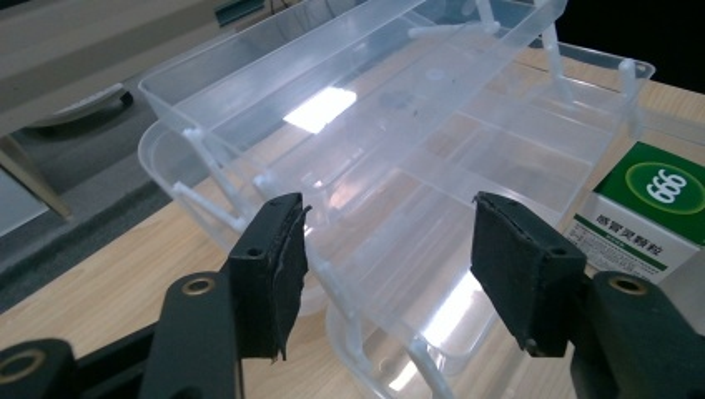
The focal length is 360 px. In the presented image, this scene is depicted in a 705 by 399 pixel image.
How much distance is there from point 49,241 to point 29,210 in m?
0.116

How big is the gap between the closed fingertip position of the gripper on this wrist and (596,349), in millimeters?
63

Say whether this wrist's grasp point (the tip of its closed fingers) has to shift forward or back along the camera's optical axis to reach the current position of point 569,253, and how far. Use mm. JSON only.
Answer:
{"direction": "back", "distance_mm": 44}

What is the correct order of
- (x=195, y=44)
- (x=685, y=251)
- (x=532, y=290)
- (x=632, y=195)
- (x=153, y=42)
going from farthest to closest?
(x=195, y=44), (x=153, y=42), (x=632, y=195), (x=685, y=251), (x=532, y=290)

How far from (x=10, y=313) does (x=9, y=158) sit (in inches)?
39.38

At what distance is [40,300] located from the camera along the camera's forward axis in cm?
34.5

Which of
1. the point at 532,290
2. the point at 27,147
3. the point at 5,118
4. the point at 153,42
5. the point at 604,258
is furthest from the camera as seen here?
the point at 27,147

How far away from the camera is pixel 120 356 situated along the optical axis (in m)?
0.061

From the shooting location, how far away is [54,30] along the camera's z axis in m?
0.995

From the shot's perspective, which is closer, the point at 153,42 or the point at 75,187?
the point at 153,42

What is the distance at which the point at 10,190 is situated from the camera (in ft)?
3.511

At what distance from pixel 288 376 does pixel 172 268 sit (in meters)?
0.165

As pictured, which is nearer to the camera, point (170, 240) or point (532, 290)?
point (532, 290)

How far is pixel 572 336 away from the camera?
71 millimetres

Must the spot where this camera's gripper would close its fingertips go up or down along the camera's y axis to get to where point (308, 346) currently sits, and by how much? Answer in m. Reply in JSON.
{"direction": "down", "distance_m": 0.115}

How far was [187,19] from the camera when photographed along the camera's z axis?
48.53 inches

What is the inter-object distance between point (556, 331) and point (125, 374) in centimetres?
8.1

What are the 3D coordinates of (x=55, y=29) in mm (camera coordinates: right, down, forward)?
(-827, -472, 995)

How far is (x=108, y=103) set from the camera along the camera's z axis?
166.8cm

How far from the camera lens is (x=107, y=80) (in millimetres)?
1141

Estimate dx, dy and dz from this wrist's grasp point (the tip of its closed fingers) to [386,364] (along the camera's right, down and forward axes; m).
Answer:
(0.017, 0.124, 0.172)

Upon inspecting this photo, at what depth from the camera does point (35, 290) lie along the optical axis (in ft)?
3.478

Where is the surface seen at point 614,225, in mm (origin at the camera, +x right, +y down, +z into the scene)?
(204, 21, 280)

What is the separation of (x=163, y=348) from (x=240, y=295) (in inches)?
0.80

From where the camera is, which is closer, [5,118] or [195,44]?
[5,118]

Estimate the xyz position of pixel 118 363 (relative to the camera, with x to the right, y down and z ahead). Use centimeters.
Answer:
(-4.0, 2.8, 6.1)

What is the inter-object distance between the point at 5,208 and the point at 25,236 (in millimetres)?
116
